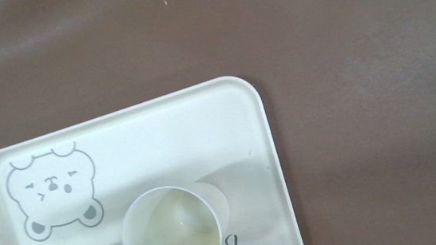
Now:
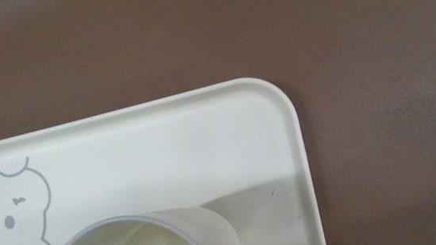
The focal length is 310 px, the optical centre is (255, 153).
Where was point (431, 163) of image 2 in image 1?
[354, 126]
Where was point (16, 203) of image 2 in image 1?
[70, 174]
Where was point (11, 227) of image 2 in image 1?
[69, 191]
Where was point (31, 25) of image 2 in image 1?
[65, 44]
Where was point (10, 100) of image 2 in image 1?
[56, 102]
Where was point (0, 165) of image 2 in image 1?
[55, 149]
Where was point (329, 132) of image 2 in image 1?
[285, 110]
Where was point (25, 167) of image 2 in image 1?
[74, 149]
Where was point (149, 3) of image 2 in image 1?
[151, 24]
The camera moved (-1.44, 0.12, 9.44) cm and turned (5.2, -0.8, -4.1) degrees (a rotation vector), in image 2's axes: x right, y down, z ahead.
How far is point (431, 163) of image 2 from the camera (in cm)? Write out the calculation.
In image 1: (354, 126)
Lens distortion: small
With the camera's turn undone = (354, 126) rotated by (-5.2, 0.8, 4.1) degrees = (359, 161)
Shift in x = 359 − 431 = -72 px
Pixels from centre = 359 − 255 = 104 px
Depth = (focal length × move right − pixels from centre × move ahead) / shift = (310 × (-1.44) − 104 × 9.44) / (-72) = (-446.4 − 981.76) / (-72) = -1428.16 / (-72) = 19.8 cm
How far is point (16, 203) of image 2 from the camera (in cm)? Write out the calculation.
In image 1: (70, 174)
Lens distortion: small
With the camera's turn undone = (70, 174) rotated by (-5.2, 0.8, 4.1) degrees = (72, 189)
Shift in x = 72 − 16 = 56 px
Pixels from centre = 72 − 255 = -183 px
Depth = (focal length × move right − pixels from centre × move ahead) / shift = (310 × (-1.44) − (-183) × 9.44) / 56 = (-446.4 − (-1727.52)) / 56 = 1281.12 / 56 = 22.9 cm
